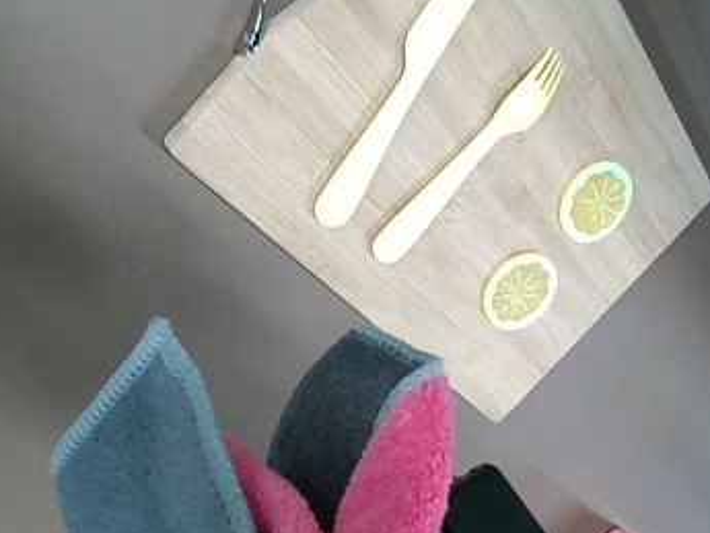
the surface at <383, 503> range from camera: 15.7 cm
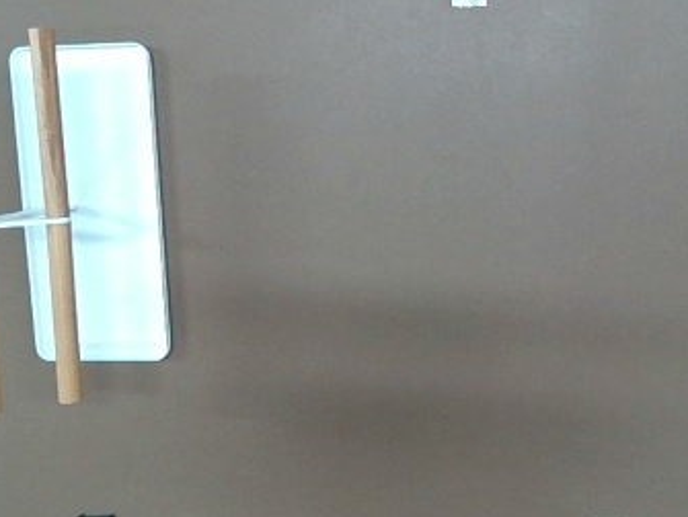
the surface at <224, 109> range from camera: 58.9 cm
